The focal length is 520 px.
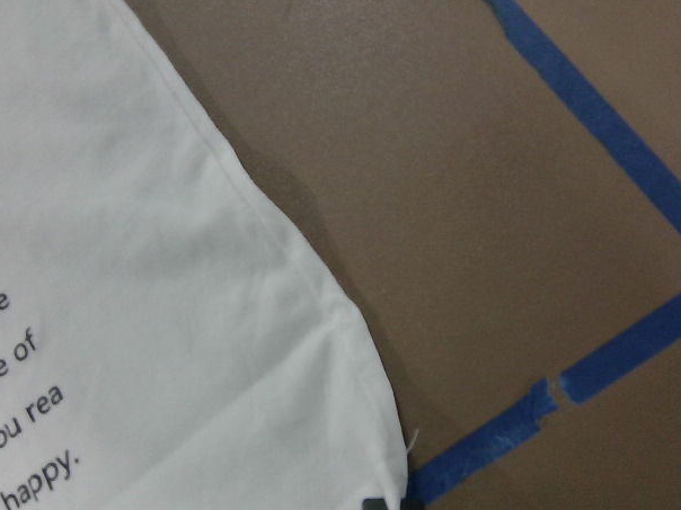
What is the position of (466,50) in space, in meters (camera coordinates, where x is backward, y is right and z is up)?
(-0.174, 0.042, 0.069)

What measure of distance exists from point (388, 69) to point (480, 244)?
0.07m

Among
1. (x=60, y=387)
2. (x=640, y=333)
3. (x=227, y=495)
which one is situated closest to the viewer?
(x=640, y=333)

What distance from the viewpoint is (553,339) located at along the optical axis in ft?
0.51

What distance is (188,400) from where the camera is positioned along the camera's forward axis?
0.18 meters

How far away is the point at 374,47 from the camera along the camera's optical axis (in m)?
0.18

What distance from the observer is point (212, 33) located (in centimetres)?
19.9

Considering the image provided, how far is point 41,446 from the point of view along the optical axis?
19.2 cm

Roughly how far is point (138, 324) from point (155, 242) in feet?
0.10

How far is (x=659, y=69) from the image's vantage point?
6.22 inches

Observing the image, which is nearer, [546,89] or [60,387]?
[546,89]

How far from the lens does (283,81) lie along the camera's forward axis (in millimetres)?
189

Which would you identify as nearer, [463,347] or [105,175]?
[463,347]

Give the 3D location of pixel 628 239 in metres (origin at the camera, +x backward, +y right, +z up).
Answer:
(-0.154, 0.086, 0.005)

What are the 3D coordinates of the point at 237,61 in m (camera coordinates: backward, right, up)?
(-0.195, -0.039, 0.073)

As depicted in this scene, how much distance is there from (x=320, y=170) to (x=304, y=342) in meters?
0.06

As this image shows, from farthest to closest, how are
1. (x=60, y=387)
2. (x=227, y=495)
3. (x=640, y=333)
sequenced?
(x=60, y=387)
(x=227, y=495)
(x=640, y=333)

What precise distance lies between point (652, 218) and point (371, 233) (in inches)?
3.34

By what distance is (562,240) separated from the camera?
0.16m

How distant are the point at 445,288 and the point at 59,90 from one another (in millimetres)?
172

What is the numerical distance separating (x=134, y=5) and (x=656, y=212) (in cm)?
20.5

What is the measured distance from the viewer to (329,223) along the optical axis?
17.8 cm

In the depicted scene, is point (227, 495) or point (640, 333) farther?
point (227, 495)
